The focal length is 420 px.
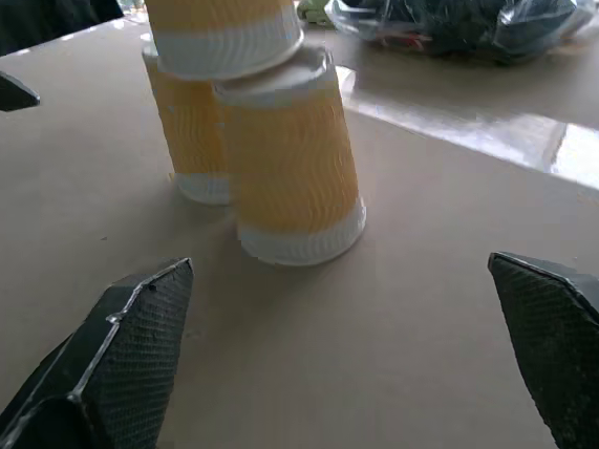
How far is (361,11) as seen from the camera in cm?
38.2

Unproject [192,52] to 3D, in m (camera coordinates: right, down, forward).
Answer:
(-0.044, -0.071, 0.173)

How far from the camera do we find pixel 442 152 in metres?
0.275

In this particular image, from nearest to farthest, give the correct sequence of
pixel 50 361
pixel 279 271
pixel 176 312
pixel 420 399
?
pixel 50 361, pixel 176 312, pixel 420 399, pixel 279 271

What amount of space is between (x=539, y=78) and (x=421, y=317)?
10.64 inches

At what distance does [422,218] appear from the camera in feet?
0.747

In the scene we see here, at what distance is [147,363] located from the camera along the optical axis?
7.5 centimetres

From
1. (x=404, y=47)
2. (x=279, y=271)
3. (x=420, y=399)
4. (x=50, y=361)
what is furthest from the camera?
(x=404, y=47)

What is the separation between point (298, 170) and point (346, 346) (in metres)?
0.079

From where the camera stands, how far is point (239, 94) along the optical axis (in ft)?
0.564

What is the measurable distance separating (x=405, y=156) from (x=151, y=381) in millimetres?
234

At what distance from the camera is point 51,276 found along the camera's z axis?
0.774ft

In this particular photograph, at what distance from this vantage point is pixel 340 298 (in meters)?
0.196

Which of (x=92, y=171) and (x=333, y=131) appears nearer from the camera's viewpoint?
(x=333, y=131)

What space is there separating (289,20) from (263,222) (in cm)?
9.2

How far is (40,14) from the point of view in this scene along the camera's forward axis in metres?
0.882

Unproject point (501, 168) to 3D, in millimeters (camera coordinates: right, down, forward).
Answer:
(124, -34, 254)

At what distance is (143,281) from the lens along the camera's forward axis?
0.263ft

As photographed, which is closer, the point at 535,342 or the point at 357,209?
the point at 535,342

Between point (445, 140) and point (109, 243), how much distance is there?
0.749 feet

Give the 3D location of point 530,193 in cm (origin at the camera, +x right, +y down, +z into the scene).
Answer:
(13.0, -1.7, 23.3)

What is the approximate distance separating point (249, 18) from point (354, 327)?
0.448 ft
